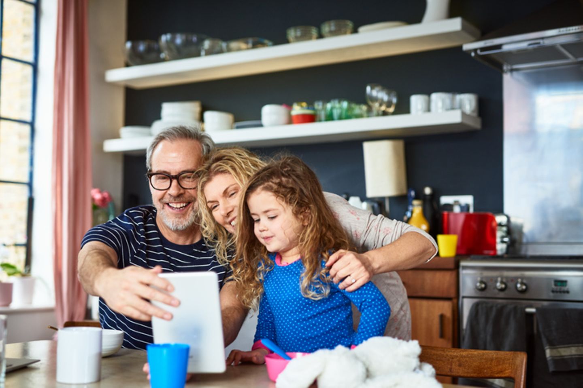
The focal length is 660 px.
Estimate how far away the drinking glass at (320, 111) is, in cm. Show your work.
Opposite edges: (319, 100), (319, 121)
Actual size ≈ 12.8 cm
Apparent size = 121 − 100 = 21 px
Distance from the camera = focal length × actual size / apparent size = 660 × 12.8 / 21 = 402.3 cm
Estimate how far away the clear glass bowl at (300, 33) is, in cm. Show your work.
Opposite edges: (286, 35), (318, 31)
Actual size ≈ 20.0 cm
Apparent size = √((318 − 286)² + (35 − 31)²) = 32 px
Distance from the camera = focal length × actual size / apparent size = 660 × 20.0 / 32 = 412.5 cm
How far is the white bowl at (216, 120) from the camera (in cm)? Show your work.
Opposite edges: (203, 121), (234, 121)
Actual size ≈ 20.4 cm
Apparent size = 234 − 203 = 31 px
Distance from the camera = focal length × actual size / apparent size = 660 × 20.4 / 31 = 434.3 cm
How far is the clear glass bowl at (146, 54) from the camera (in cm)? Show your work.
Opposite edges: (125, 52), (161, 52)
Actual size ≈ 25.5 cm
Apparent size = 161 − 125 = 36 px
Distance from the camera = focal length × actual size / apparent size = 660 × 25.5 / 36 = 467.5 cm
